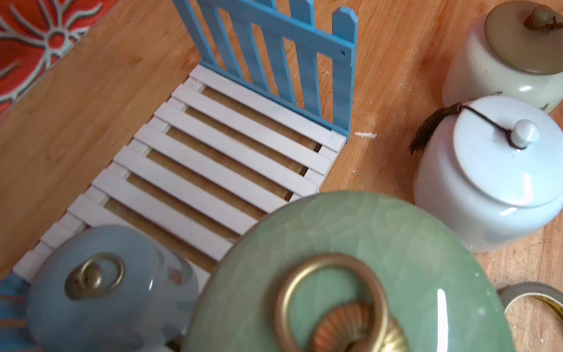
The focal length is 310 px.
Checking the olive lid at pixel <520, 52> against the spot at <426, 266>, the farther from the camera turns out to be the olive lid at pixel <520, 52>.
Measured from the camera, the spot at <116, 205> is 37.7cm away.
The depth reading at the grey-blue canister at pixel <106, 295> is 22.8cm.
